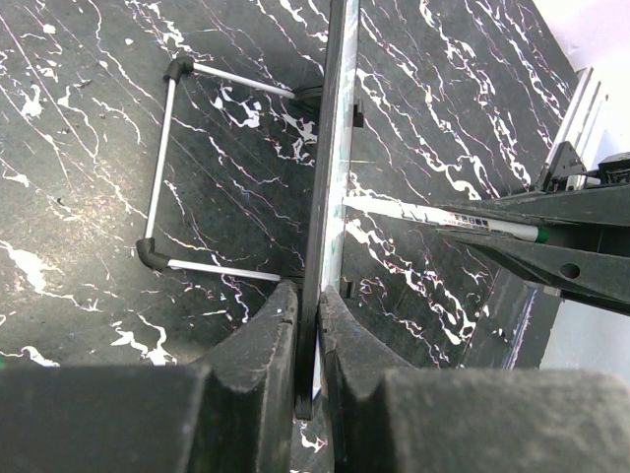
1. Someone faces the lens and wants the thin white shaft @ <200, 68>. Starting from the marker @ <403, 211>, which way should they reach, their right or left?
Right.
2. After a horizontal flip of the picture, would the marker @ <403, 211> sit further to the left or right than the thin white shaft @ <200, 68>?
Left.
